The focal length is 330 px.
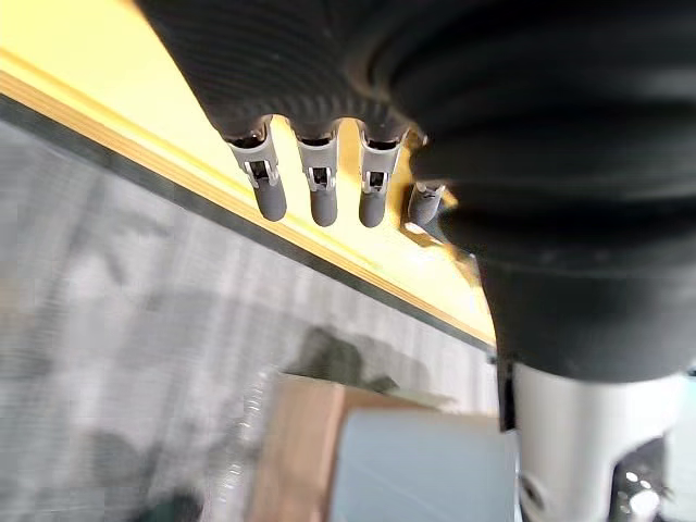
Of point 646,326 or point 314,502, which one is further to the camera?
point 314,502

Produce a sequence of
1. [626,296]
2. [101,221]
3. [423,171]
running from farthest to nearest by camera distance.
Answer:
[101,221] > [423,171] > [626,296]

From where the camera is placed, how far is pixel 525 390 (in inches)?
2.63

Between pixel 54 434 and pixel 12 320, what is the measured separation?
0.488ft

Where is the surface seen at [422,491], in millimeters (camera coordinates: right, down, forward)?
(72, 240, 359)

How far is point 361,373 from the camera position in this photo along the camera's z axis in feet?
2.550

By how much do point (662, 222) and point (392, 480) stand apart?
1.399 ft

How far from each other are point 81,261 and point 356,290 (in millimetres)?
516

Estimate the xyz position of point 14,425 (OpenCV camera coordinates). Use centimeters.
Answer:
(-40.1, 18.0, 37.7)

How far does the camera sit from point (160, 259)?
0.502 m

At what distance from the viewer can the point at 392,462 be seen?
1.316ft

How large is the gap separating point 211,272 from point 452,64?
0.566m

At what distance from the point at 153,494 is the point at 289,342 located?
29.8 centimetres

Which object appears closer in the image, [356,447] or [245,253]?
[356,447]

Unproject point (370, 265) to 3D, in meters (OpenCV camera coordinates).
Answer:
(0.023, -0.010, 0.572)

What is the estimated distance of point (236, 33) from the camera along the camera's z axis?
62 mm

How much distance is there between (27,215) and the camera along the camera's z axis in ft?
1.335

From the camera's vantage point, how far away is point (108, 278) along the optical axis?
456 mm

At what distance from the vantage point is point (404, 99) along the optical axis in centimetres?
6.3

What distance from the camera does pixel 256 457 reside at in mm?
561

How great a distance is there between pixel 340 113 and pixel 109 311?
50.8 cm

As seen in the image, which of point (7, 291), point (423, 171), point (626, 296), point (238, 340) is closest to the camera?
point (626, 296)

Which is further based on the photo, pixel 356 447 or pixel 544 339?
pixel 356 447
